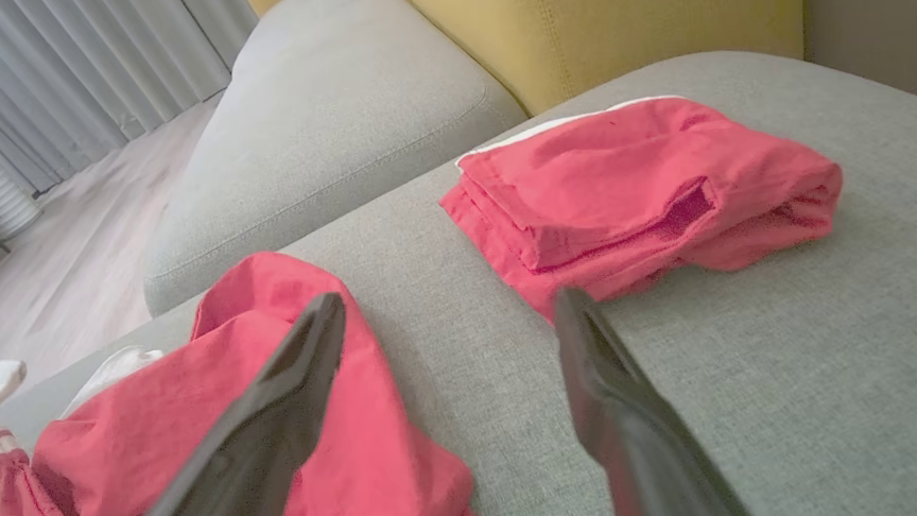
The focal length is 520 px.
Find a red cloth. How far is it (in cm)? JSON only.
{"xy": [646, 189], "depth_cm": 25.7}
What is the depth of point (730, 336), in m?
0.219
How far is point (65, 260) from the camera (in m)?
2.110
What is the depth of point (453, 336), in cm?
28.0
